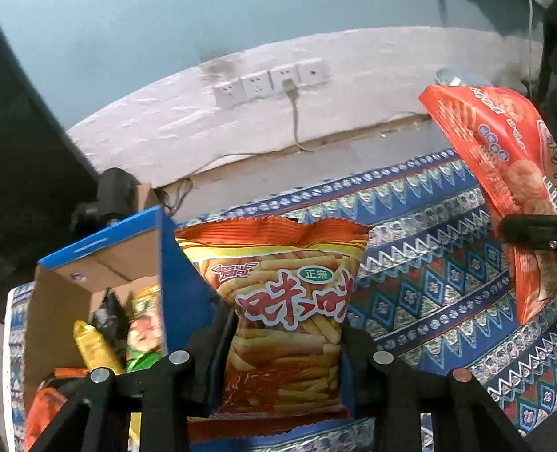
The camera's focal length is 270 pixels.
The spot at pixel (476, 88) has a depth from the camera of 106 mm.
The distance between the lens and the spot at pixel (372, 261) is 303 mm.
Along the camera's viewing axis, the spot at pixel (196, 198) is 925 mm out.
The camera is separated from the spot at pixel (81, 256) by 270 mm.
